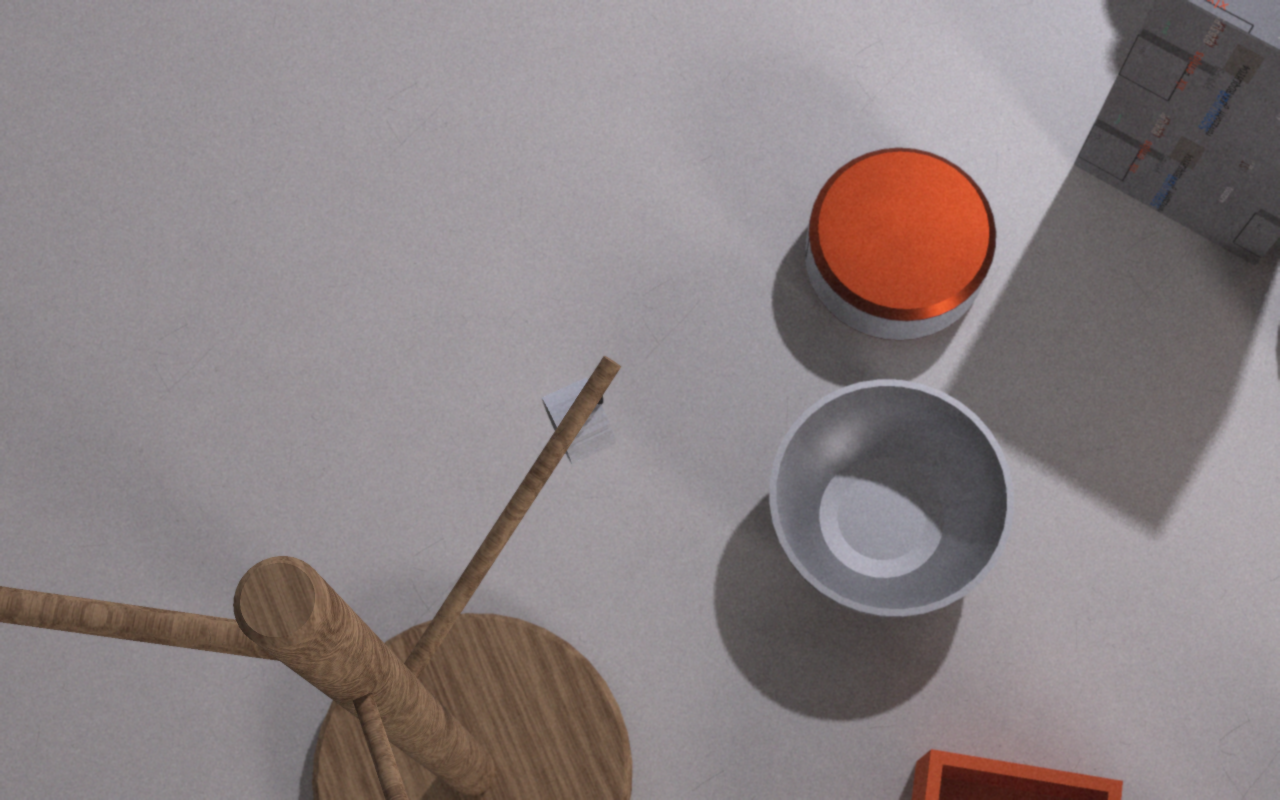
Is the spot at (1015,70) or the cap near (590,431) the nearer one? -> The cap near (590,431), it seems.
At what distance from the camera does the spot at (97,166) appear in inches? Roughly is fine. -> Its depth is about 34 inches.
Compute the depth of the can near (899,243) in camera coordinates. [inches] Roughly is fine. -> Close to 31 inches.
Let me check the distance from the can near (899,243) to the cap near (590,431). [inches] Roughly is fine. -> Straight line: 12 inches.
